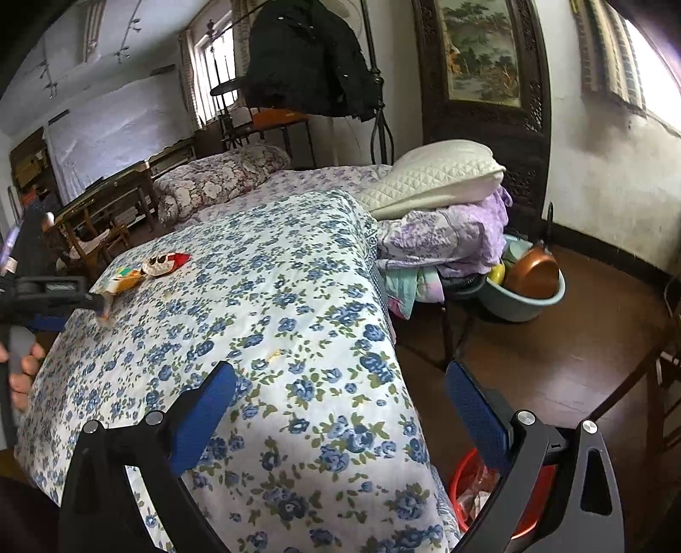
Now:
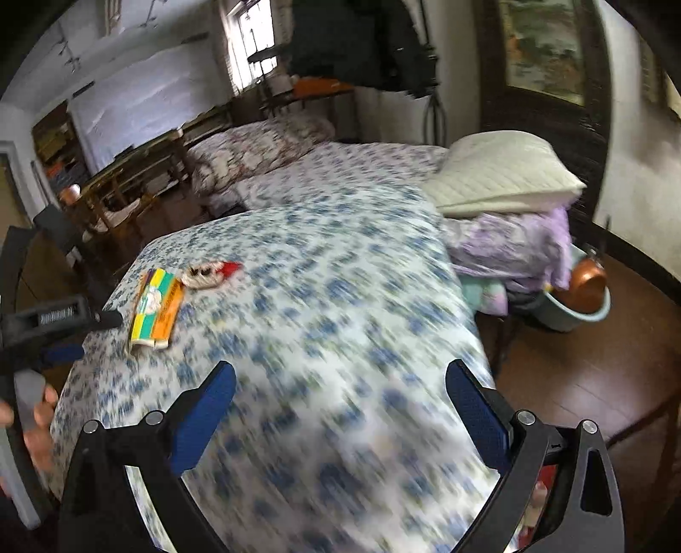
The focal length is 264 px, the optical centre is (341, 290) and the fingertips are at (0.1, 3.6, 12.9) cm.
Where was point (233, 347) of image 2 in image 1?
[176, 309]
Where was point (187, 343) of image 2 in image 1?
[143, 313]
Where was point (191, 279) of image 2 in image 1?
[149, 267]
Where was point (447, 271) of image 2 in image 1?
[351, 239]
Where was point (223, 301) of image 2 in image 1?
[173, 282]
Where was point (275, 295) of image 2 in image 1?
[212, 272]
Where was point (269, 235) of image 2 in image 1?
[214, 236]
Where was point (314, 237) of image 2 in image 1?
[248, 232]
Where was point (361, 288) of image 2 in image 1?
[277, 258]
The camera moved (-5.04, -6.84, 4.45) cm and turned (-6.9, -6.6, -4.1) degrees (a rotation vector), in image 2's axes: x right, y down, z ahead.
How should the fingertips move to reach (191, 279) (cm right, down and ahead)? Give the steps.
Match in image 1: (149, 267)
Lens distortion: too large to triangulate
Depth ~ 24.9 cm
Right of the camera ~ -16.1 cm
Down from the camera ~ -1.2 cm
Offset = (right, down, depth) - fingertips = (-16.1, -1.2, 24.9) - (0.1, 3.6, 12.9) = (-16.2, -4.8, 12.0) cm
Would the fingertips close on that exact spot? no
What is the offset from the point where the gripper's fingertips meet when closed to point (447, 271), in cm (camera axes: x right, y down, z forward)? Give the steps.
Match in image 1: (351, 239)
Lens distortion: small
Corrected for the turn = (351, 239) rotated by (6.9, 6.6, 4.1) degrees = (388, 206)
Disparity in y = 206 - 271 = -65 px
Pixels from centre = 206 - 290 = -84 px
Depth = (focal length * move down - pixels from centre * move ahead) / disparity = (264 * (-6.84) - (-84) * 4.45) / (-65) = (-1805.76 - (-373.8)) / (-65) = -1431.96 / (-65) = 22.0 cm
Right of the camera ~ 9.5 cm
Down from the camera ~ -1.7 cm
Offset = (right, down, depth) - fingertips = (9.5, -1.7, 22.0) - (0.1, 3.6, 12.9) = (9.4, -5.3, 9.1) cm
Would the fingertips close on that exact spot? no
